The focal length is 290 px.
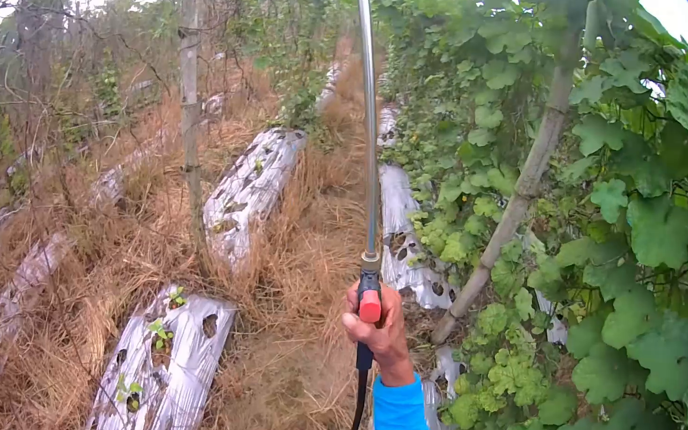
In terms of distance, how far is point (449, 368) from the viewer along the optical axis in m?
1.410

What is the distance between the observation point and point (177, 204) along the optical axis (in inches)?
81.14

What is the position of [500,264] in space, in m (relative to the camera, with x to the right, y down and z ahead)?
(0.725, 0.207, 1.182)

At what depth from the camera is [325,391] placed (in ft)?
4.353

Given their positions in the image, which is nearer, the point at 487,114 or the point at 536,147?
the point at 536,147

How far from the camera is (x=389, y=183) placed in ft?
9.515

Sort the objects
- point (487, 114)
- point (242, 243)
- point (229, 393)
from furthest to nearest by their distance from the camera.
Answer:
point (242, 243) > point (487, 114) > point (229, 393)

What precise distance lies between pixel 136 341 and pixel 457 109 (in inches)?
98.81

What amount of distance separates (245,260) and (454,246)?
3.995ft

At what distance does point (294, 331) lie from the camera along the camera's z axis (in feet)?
5.064

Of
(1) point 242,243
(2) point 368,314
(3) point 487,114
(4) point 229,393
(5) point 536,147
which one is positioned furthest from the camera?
(1) point 242,243

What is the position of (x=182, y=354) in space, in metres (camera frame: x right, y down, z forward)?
(-0.791, 0.673, 1.138)

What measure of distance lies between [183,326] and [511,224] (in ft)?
5.478

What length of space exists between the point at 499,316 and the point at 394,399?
1017 mm

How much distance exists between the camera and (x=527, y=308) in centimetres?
111.2

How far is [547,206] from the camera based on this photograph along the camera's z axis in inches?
111.83

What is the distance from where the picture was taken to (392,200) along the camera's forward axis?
8.715ft

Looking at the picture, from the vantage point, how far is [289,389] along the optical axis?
1.272 m

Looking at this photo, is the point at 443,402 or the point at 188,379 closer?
the point at 188,379

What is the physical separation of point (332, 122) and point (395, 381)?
3.705 meters

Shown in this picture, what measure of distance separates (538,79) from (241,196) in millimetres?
2247

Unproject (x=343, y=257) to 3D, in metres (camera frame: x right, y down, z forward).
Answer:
(-0.006, 0.311, 2.120)
